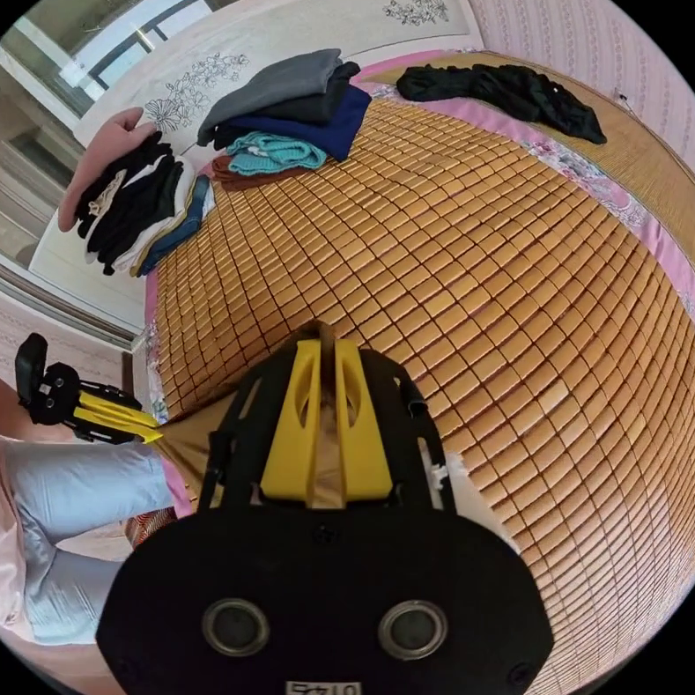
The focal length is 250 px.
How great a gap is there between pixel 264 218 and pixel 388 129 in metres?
0.350

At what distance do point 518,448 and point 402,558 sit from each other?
22.8 cm

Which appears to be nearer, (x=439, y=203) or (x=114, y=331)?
(x=439, y=203)

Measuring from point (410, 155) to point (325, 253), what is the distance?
26.6cm

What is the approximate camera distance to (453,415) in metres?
0.229

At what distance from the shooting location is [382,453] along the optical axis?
69 mm

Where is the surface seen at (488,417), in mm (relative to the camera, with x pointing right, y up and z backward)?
(140, -68, -218)

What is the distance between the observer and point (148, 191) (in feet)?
1.285

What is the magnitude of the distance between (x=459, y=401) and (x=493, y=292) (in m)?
0.131

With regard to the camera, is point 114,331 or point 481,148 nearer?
point 481,148

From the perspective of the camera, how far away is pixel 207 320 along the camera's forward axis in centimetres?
39.1

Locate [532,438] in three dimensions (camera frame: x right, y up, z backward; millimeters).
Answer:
(183, -89, -196)

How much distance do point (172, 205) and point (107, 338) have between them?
1.508 m

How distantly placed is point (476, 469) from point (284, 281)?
337 mm

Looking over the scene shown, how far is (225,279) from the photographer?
401 mm

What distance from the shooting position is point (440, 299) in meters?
0.271

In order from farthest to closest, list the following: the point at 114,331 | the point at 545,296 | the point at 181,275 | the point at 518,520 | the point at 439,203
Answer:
1. the point at 114,331
2. the point at 181,275
3. the point at 439,203
4. the point at 545,296
5. the point at 518,520

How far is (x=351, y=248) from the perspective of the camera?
0.331 meters

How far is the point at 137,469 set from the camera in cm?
38.7

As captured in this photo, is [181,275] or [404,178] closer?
[404,178]

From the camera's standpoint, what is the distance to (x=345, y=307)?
30.3 centimetres

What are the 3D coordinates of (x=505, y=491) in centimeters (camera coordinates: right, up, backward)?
(15.5, -13.7, -18.9)

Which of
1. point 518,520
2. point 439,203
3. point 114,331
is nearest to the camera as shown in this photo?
point 518,520
